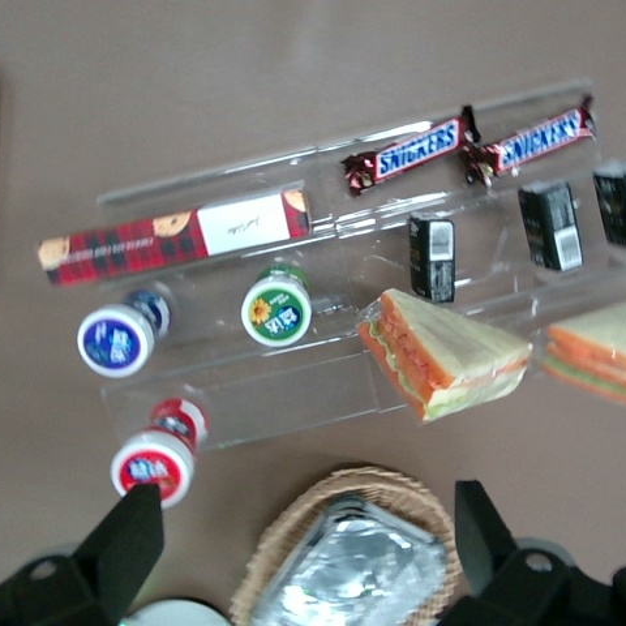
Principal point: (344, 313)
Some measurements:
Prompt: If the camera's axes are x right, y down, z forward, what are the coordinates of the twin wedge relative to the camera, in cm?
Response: (6.8, 2.6, 34.1)

